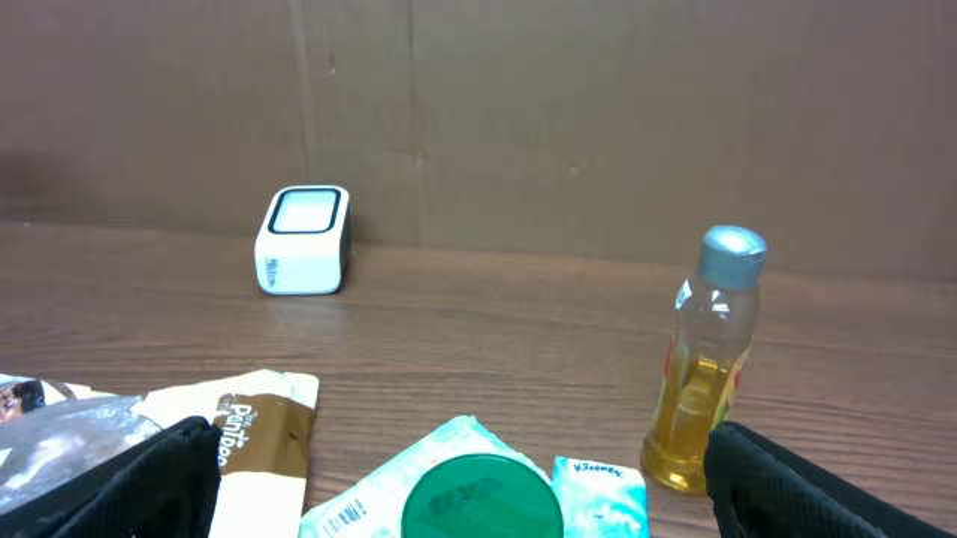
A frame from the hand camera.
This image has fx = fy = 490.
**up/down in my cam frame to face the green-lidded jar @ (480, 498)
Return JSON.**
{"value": "down"}

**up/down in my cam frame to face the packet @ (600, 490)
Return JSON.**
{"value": "down"}

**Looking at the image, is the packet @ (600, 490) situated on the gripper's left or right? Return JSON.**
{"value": "right"}

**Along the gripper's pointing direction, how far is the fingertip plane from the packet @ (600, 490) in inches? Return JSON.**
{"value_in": 5}

